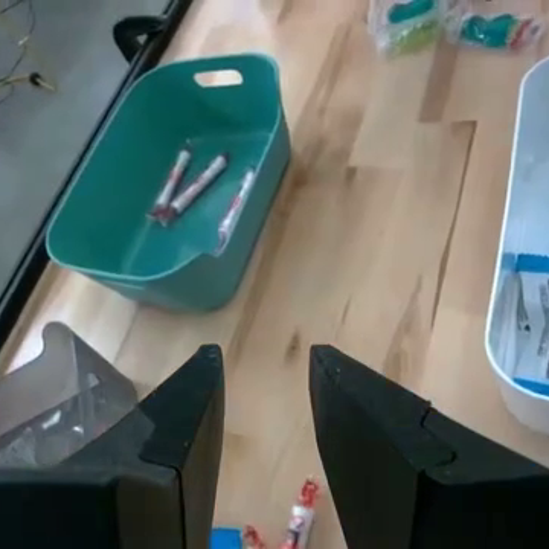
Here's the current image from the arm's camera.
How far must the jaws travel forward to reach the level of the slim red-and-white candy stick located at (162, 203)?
33.9cm
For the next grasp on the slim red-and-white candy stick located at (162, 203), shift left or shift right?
Left
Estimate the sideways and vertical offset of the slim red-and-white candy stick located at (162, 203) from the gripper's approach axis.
6.5cm left; 3.2cm down
